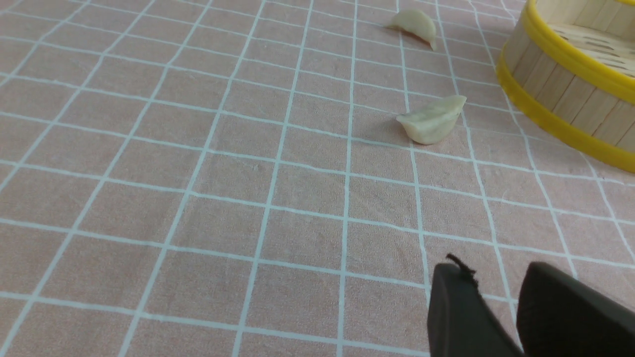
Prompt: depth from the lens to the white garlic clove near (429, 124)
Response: Somewhere near 35.8 centimeters.

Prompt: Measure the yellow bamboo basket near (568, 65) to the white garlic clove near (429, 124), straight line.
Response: Around 11.5 centimeters, point to point.

